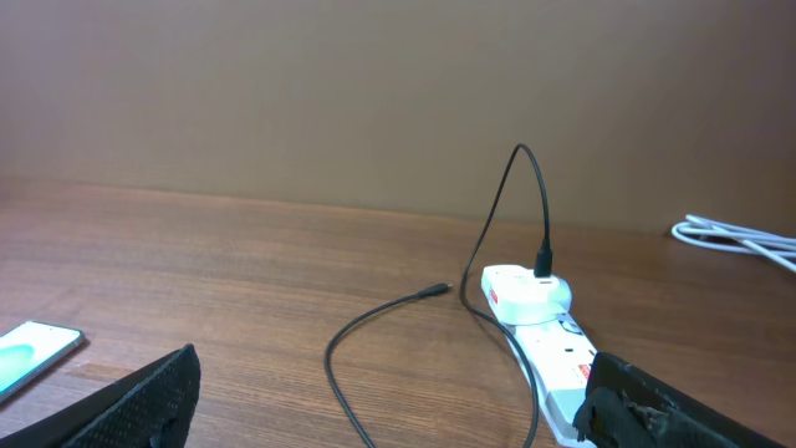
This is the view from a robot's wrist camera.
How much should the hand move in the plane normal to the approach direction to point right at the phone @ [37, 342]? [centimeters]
31.3cm left; 16.9cm down
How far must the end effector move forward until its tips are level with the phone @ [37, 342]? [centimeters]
about 20.0cm
